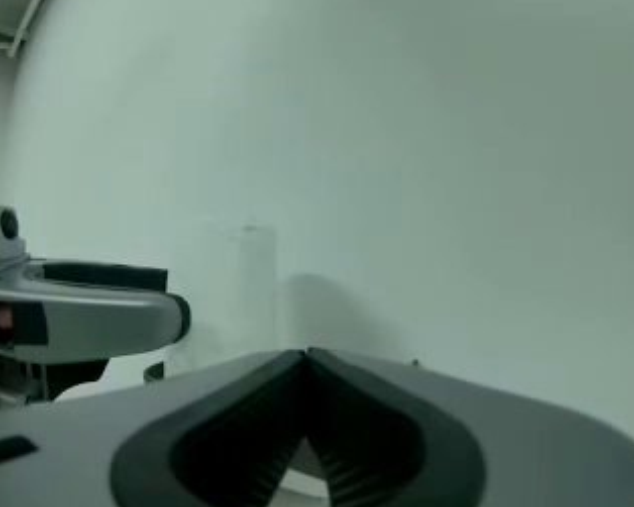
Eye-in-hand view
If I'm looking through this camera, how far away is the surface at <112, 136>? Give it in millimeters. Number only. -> 371
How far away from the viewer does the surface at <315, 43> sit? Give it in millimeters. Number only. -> 200
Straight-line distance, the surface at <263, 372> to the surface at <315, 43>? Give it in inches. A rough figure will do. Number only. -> 9
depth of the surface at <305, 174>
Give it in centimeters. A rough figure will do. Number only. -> 21
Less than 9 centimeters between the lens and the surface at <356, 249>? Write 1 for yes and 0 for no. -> 0
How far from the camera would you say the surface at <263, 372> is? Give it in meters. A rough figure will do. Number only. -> 0.09
